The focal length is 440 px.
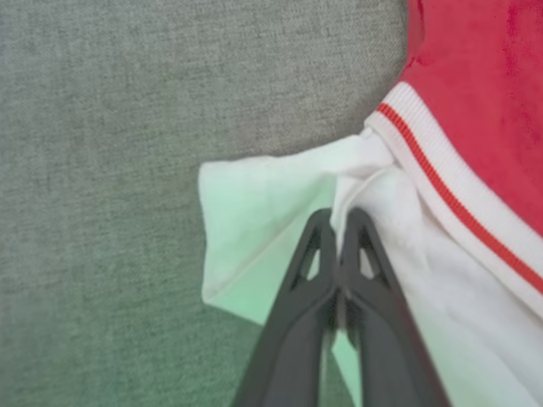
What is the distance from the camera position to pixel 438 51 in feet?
0.370

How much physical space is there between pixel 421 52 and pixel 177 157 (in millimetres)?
73

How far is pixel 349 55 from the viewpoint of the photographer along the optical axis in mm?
120

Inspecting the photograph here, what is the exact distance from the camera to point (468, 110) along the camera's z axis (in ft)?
0.362

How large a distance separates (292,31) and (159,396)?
0.338ft

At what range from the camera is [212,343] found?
4.66 inches

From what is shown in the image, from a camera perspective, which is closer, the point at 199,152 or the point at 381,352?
the point at 381,352

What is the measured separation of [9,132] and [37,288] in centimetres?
4.3

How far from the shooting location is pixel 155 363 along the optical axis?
120 millimetres

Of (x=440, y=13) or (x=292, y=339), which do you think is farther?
(x=440, y=13)

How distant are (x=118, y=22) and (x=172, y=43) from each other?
0.70 inches

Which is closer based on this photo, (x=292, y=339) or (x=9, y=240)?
(x=292, y=339)

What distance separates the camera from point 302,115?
120mm

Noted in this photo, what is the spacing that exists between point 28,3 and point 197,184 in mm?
76

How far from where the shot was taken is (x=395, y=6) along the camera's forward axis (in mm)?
121

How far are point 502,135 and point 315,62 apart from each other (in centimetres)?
5.7

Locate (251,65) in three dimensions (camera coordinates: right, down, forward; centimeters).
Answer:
(-0.6, -4.0, 12.3)

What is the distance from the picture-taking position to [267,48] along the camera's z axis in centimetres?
12.3

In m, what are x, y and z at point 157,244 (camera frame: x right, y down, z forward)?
(-0.029, 0.010, 0.121)

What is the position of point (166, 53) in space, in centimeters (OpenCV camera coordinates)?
(-3.0, -4.3, 12.6)

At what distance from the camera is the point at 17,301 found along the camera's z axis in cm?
12.4
